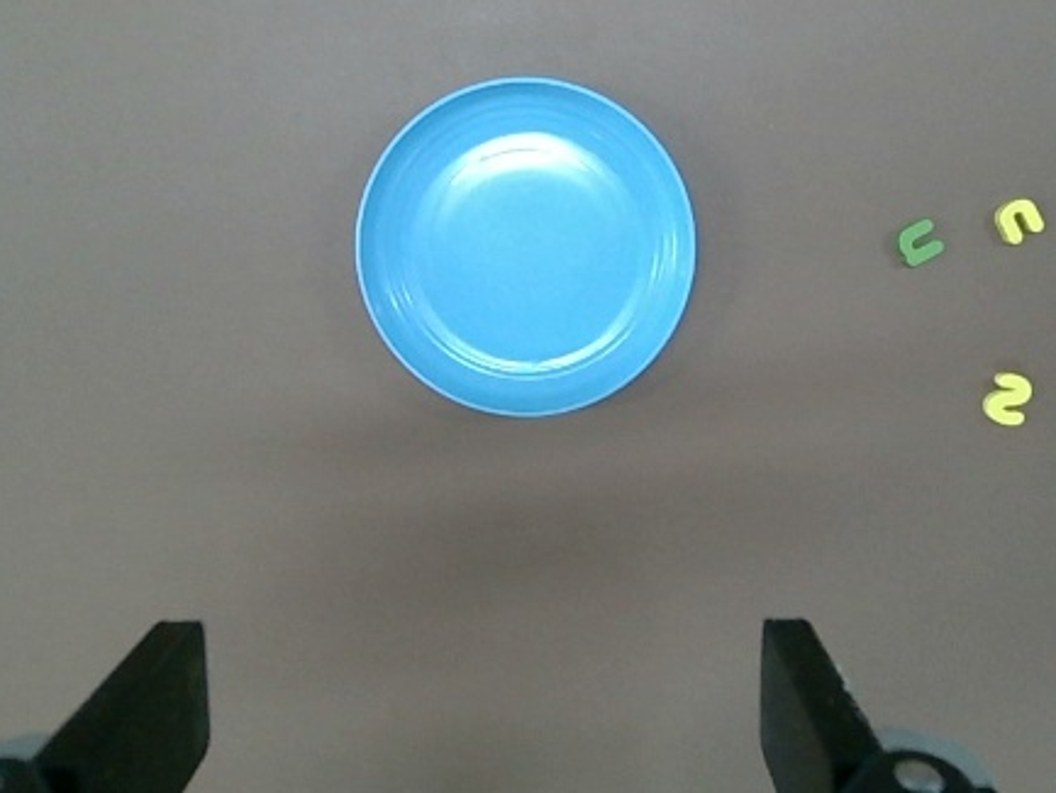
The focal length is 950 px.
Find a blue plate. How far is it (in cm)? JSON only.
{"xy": [525, 233], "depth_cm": 56.6}
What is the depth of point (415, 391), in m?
0.584
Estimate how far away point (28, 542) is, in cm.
59.3
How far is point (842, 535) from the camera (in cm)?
59.5
